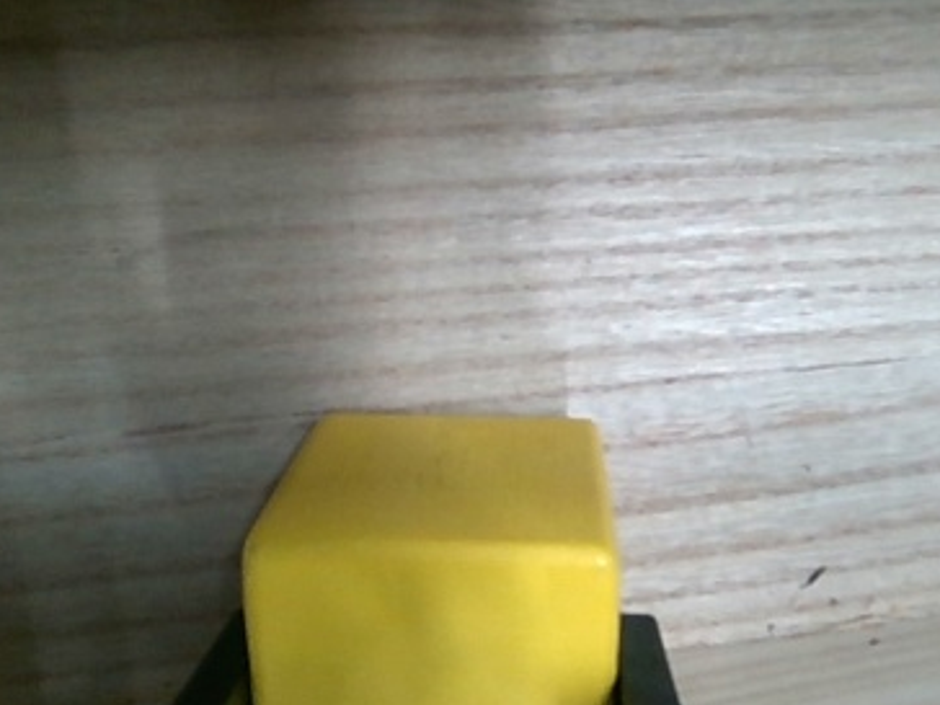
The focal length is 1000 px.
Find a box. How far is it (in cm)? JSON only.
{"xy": [897, 197], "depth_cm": 18.3}
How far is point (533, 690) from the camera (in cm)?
13.4
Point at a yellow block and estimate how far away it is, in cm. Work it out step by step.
Location: (432, 559)
Endpoints: (249, 637), (615, 637)
Span in the image = 615 - 249 = 366 px
Physical span ≈ 4.9 cm
Depth = focal length * physical span / span in the image = 1000 * 4.9 / 366 = 13.4 cm
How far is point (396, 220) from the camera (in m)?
0.173
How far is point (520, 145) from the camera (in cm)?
17.3
